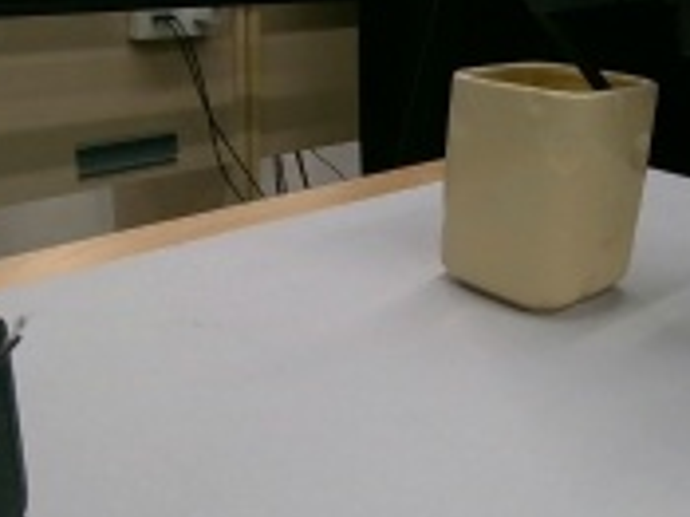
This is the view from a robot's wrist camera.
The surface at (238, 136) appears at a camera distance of 1775 millimeters.
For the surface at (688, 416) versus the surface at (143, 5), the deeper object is the surface at (143, 5).
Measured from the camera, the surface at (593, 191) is 411 millimeters away.
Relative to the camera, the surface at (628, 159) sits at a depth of 423 millimeters.
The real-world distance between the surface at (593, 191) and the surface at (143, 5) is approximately 962 millimeters.
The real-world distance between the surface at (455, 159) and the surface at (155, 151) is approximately 1315 millimeters.
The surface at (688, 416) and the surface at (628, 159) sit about 138 millimeters from each other.
